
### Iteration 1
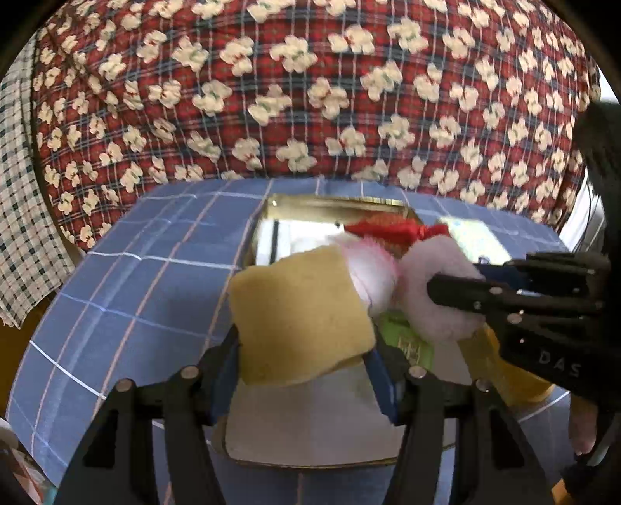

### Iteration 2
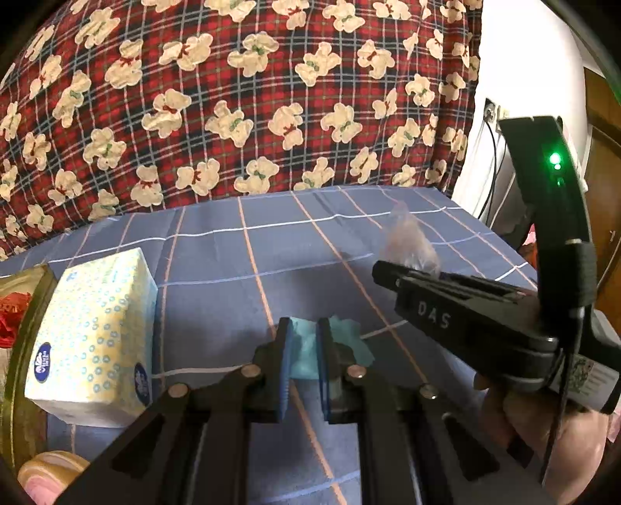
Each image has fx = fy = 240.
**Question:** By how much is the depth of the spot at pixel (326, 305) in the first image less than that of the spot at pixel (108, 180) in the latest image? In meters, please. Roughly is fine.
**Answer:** 0.15 metres.

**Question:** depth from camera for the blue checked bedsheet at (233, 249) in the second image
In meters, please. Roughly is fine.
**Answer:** 0.25 metres.

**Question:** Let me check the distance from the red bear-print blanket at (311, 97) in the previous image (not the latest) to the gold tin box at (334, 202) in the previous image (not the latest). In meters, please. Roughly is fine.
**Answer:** 0.21 metres.

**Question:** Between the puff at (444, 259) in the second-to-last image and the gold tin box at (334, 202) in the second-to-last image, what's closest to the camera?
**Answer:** The puff.

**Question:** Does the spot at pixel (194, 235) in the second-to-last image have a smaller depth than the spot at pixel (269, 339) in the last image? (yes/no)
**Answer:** No.

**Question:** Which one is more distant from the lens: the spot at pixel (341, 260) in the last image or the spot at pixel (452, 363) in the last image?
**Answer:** The spot at pixel (341, 260) in the last image.

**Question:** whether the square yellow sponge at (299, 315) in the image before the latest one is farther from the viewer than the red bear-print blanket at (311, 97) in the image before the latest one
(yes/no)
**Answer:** No.

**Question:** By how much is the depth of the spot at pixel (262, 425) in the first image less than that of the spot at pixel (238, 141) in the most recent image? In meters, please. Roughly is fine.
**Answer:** 0.19 metres.

